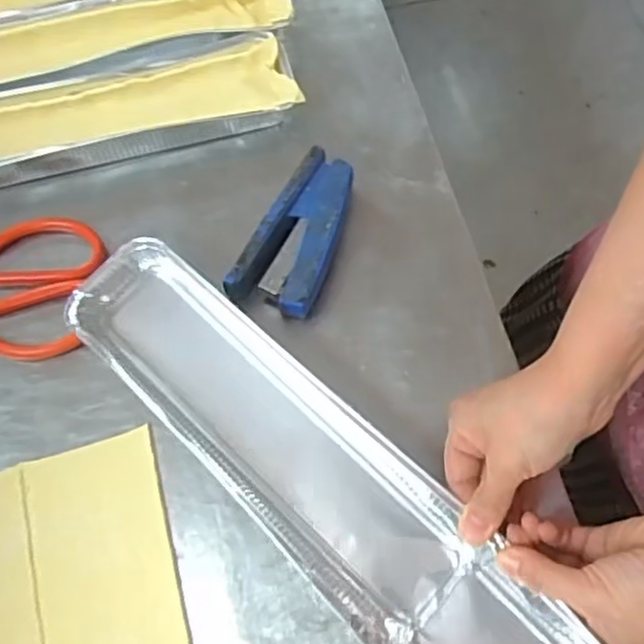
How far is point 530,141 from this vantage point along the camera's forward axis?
1.417m

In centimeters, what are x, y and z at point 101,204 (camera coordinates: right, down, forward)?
(-15.9, -8.7, 52.7)

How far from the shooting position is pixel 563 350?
1.180ft

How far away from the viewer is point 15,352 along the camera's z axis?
0.480 metres

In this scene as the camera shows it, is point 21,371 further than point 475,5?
No

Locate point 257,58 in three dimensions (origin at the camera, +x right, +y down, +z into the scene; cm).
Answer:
(-4.9, -20.4, 54.1)

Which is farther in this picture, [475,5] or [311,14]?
[475,5]

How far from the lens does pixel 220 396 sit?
466 mm

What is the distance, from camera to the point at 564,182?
1.360 metres

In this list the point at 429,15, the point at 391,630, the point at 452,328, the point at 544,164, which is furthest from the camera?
the point at 429,15

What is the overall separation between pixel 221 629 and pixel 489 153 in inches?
47.82

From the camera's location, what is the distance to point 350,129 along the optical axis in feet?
1.756

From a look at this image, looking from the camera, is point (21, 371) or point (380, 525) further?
point (21, 371)

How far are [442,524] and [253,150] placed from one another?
0.308 m

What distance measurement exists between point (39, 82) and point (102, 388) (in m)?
0.237

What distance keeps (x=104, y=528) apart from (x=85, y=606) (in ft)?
0.142

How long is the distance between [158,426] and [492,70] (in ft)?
4.256

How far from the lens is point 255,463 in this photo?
445 mm

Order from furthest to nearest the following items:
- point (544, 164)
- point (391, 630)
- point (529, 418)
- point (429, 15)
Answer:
point (429, 15) > point (544, 164) > point (391, 630) > point (529, 418)

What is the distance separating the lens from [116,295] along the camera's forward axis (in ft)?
1.588

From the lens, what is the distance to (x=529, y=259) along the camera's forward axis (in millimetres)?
1333

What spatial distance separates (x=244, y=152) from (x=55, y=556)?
305 millimetres

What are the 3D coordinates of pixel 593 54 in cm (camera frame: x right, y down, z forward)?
(60.2, -59.4, 147.8)
